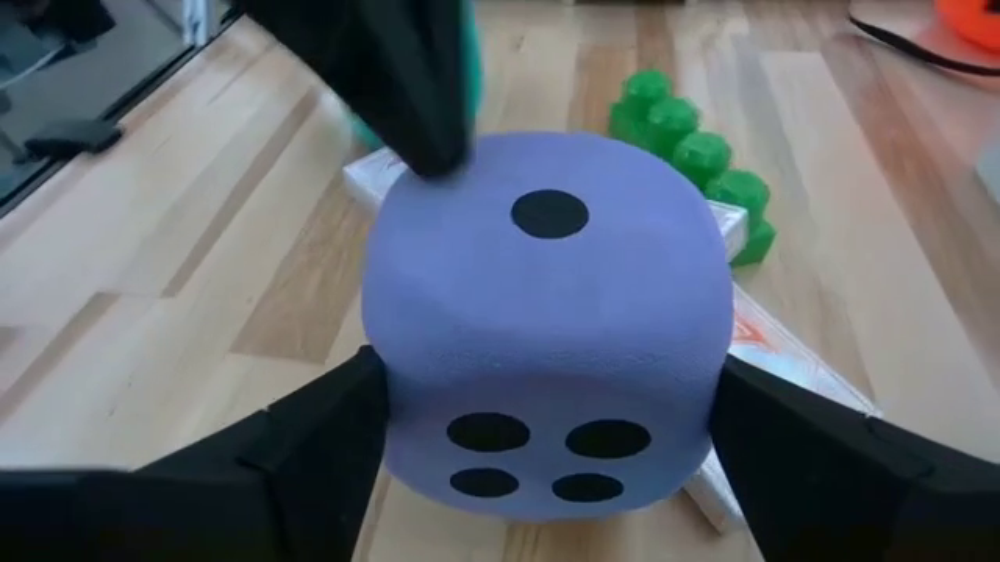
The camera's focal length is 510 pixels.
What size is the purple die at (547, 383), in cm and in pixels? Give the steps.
Physical span ≈ 9.2 cm
Edge pixels: (547, 133), (547, 519)
Span in pixels = 519 − 133 = 386 px
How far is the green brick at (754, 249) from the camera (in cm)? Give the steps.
Physical span ≈ 2.1 cm
Edge pixels: (745, 264), (770, 224)
Span in pixels = √((770 − 745)² + (264 − 224)²) = 47 px
Depth = focal length × physical span ÷ span in pixels = 510 × 2.1 ÷ 47 = 22.8 cm
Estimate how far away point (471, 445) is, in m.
0.10
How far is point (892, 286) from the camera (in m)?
0.23
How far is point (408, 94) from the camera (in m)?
0.11
